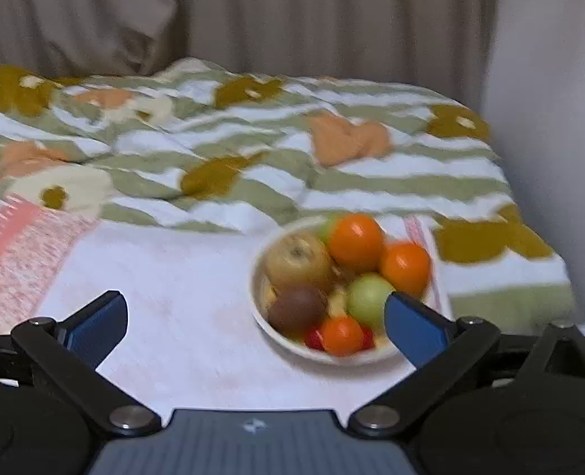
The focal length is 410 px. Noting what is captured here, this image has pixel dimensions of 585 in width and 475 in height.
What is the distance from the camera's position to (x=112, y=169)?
93.2 cm

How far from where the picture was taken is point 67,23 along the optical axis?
4.050 feet

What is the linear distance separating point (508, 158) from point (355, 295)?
1038mm

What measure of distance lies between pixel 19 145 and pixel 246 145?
0.645m

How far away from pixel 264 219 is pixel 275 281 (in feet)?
1.235

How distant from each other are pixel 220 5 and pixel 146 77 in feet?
1.272

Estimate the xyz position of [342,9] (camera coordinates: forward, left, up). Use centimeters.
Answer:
(130.8, -19.2, 78.9)

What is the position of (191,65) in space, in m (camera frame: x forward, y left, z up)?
(1.374, 0.353, 0.611)

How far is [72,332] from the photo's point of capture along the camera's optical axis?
0.094m

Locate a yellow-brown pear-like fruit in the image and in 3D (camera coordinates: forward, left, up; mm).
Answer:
[299, 261], at (426, -7, -25)

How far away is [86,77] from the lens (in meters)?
1.387

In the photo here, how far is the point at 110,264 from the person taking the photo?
0.498 metres

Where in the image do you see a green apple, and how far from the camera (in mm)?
[369,301], 402 mm

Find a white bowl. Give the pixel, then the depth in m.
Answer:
(260, 295), 0.448 m

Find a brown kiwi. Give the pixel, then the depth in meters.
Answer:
(296,309), 0.396 meters

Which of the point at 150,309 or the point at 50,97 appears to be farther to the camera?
the point at 50,97

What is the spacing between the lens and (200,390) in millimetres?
379

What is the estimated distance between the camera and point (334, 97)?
1.246 metres

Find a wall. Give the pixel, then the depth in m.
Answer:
[584,76], 0.724 m

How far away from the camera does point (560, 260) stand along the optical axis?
1.982ft

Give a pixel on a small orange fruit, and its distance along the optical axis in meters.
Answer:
[340,336], 0.369 meters

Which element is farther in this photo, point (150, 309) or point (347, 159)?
point (347, 159)

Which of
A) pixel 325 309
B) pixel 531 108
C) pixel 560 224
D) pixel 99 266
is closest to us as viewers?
pixel 325 309
